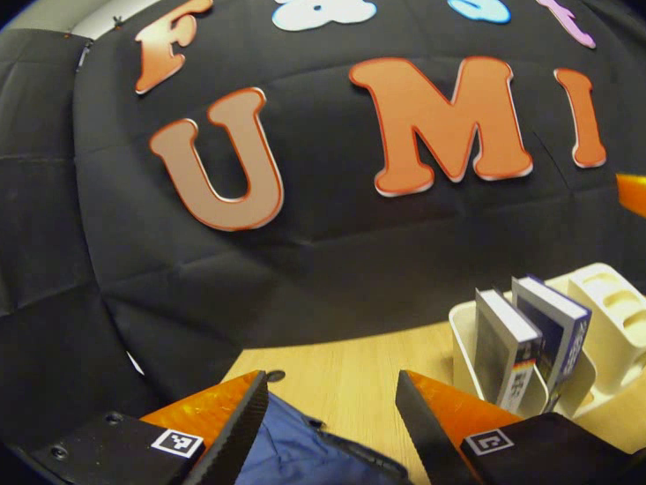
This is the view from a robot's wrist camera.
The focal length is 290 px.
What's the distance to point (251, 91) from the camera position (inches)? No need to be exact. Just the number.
19
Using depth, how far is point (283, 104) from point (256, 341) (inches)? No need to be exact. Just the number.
26
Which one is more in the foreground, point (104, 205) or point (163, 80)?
point (163, 80)
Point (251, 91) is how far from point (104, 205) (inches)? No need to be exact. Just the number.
20
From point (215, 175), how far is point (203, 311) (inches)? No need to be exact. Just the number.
16
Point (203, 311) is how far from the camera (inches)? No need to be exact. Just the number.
27
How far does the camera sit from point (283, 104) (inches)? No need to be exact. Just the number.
19
